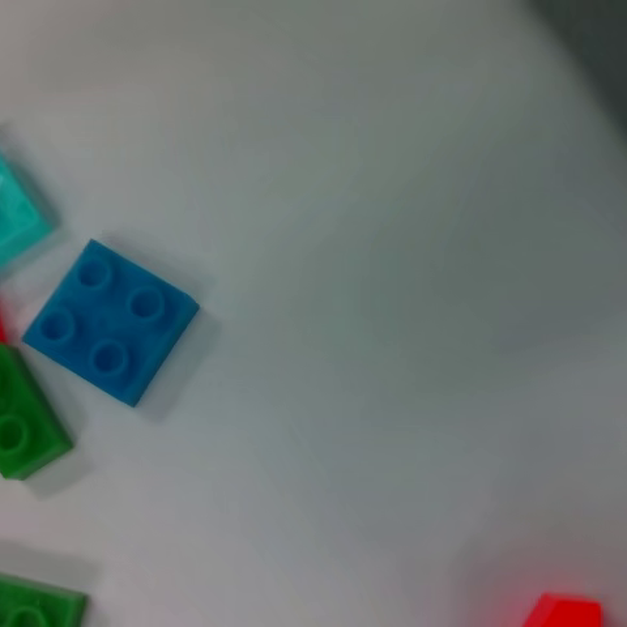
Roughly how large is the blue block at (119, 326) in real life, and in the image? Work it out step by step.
Real size ~ 3.2 cm
Opposite edges: (57, 288), (166, 355)
Size in the image = sqrt((166 - 57)**2 + (355 - 288)**2) = 128 px
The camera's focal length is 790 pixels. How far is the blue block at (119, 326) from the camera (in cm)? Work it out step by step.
Depth = focal length * real size / size in the image = 790 * 3.2 / 128 = 19.8 cm
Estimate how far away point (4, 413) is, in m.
0.195
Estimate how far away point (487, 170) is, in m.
0.211
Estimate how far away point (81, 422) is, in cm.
20.2
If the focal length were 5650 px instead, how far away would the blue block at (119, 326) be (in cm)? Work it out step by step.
Depth = focal length * real size / size in the image = 5650 * 3.2 / 128 = 141.2 cm
